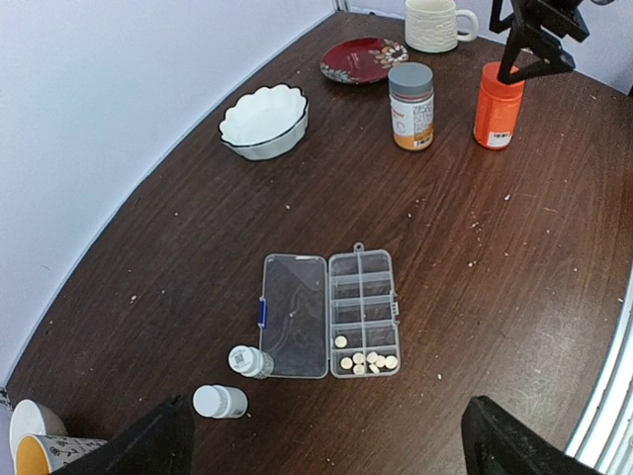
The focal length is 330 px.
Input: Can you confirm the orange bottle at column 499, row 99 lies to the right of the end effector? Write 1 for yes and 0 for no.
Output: 1
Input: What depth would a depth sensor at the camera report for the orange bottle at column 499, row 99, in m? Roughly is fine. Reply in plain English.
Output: The orange bottle at column 499, row 99 sits 0.32 meters from the camera.
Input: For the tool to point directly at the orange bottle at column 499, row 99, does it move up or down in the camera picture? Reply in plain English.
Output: For the fingers to point right at the orange bottle at column 499, row 99, the wrist-cam view says move up.
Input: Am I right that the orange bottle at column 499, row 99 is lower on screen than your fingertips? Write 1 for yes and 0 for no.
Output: 0.
